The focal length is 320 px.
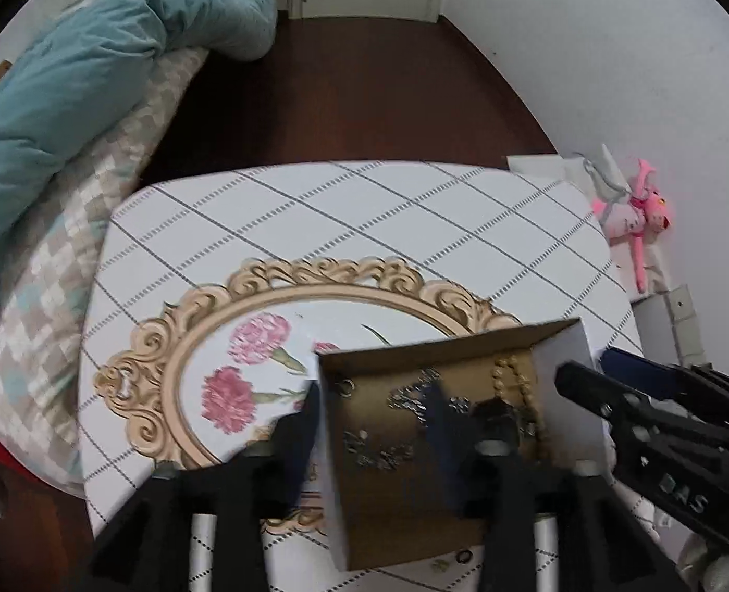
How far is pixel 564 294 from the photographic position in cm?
26.9

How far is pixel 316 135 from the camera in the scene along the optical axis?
944mm

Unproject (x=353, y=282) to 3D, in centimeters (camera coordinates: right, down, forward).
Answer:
(-0.9, -1.1, 25.5)

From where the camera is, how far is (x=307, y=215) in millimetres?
276

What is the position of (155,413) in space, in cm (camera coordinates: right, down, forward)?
(-16.6, 9.1, 20.1)

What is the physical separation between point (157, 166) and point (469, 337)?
112.6cm

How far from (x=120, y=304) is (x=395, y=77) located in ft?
4.393

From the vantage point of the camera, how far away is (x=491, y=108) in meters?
1.109

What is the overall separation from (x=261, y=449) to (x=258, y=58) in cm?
125.5

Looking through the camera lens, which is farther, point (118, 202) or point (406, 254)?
point (118, 202)

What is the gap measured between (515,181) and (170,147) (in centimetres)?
110.9

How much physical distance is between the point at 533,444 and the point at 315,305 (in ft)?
0.685

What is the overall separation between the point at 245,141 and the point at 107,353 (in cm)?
91.3

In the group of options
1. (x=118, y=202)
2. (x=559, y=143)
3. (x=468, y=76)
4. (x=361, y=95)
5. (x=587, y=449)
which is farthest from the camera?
(x=468, y=76)

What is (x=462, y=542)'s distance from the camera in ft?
0.437

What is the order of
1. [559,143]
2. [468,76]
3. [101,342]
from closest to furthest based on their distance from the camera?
[101,342]
[559,143]
[468,76]

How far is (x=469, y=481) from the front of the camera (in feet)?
0.234

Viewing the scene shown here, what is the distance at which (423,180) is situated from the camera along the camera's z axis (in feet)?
0.995

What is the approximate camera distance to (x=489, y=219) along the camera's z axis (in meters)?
0.292

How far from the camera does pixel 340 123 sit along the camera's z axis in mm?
976

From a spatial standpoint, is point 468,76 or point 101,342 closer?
point 101,342

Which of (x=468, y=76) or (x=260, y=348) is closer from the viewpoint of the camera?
(x=260, y=348)

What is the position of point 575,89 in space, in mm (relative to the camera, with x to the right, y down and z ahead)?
(686, -689, 713)
